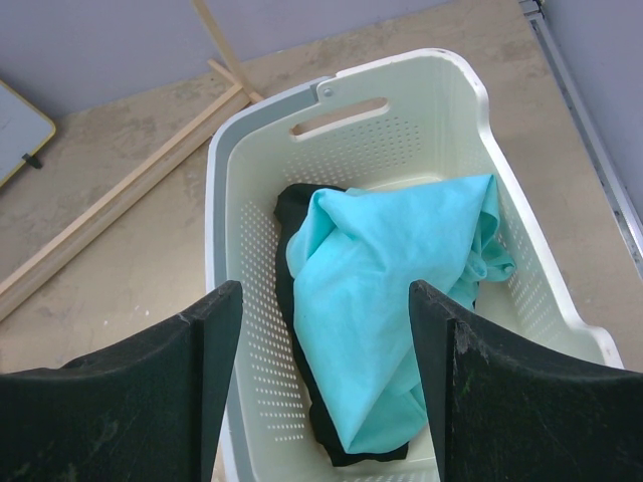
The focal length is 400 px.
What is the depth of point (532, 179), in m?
0.50
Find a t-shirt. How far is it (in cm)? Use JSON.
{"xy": [382, 262], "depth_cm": 32.1}
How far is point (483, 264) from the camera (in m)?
0.35
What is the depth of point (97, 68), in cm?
74.0
